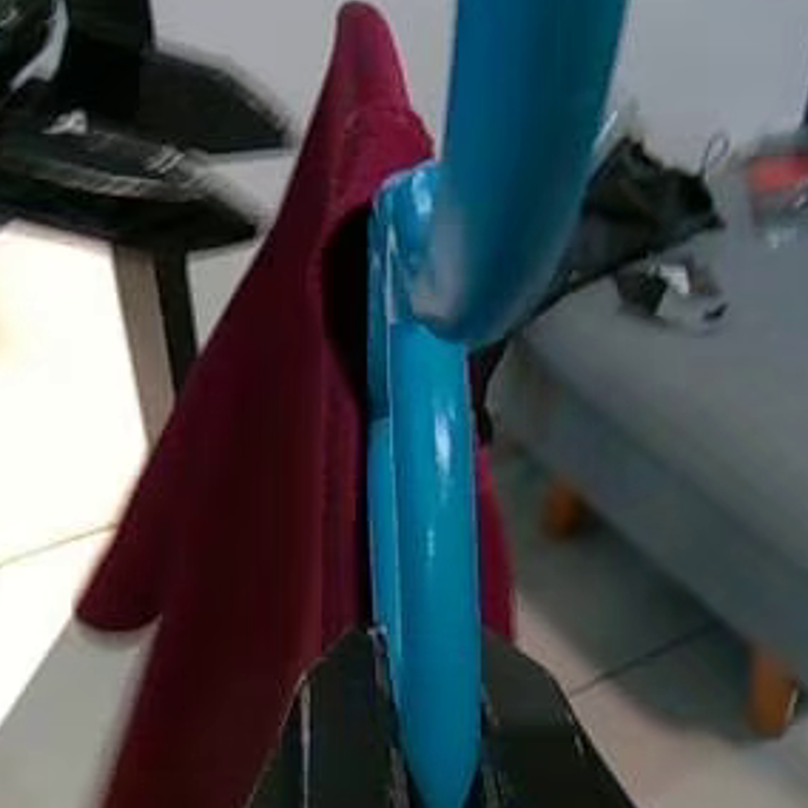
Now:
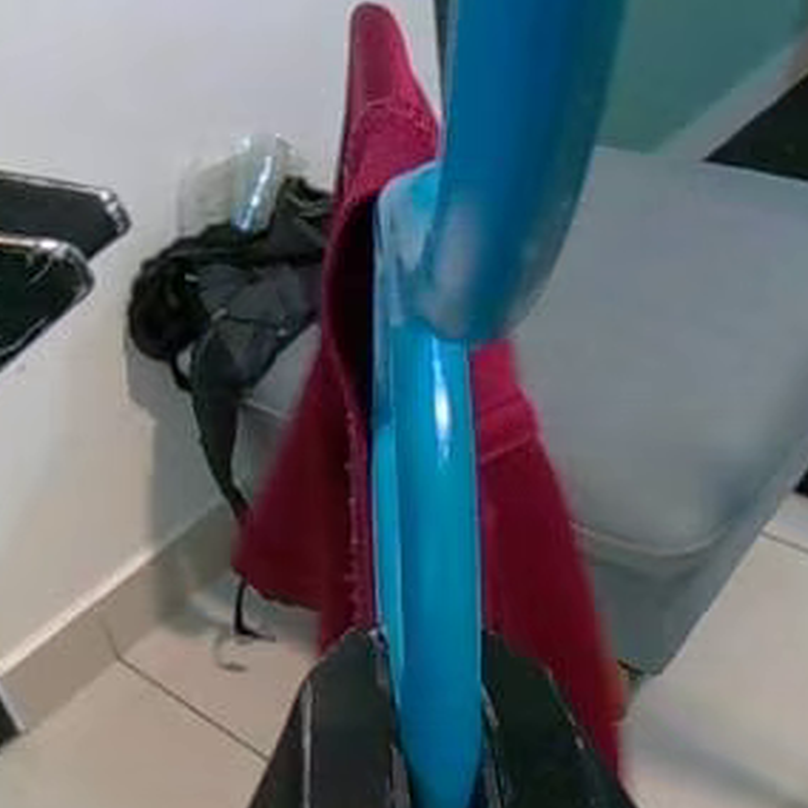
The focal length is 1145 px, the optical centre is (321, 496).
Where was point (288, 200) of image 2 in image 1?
[620, 160]
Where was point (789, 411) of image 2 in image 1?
out of view
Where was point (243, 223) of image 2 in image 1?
hidden
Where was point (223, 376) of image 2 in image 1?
hidden
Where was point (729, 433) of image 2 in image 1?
out of view
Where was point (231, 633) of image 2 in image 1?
hidden
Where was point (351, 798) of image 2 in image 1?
on the gripper
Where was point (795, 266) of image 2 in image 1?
out of view
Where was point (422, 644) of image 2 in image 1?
on the gripper
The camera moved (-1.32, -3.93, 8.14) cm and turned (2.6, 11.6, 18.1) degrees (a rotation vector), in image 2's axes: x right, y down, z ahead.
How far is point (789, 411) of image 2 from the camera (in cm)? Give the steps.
In image 1: out of view, so can't triangulate
Estimated depth ≈ 89.9 cm
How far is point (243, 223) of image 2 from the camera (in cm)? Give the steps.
In image 1: hidden, so can't triangulate
Estimated depth ≈ 106.1 cm
